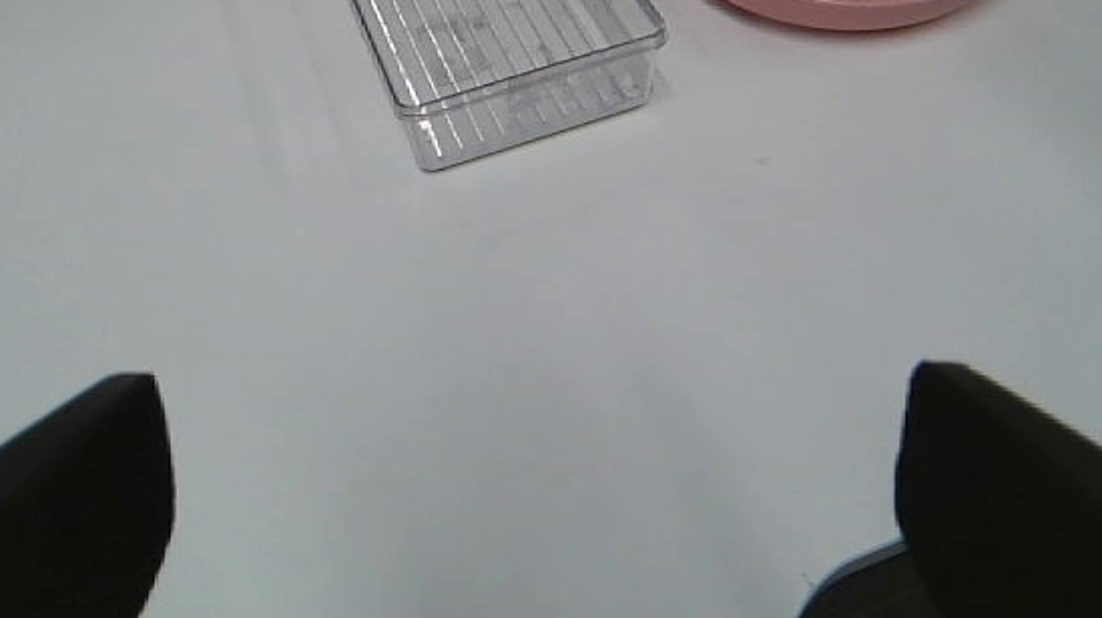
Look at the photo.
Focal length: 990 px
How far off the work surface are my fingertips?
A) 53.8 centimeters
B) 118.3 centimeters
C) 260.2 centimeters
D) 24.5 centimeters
D
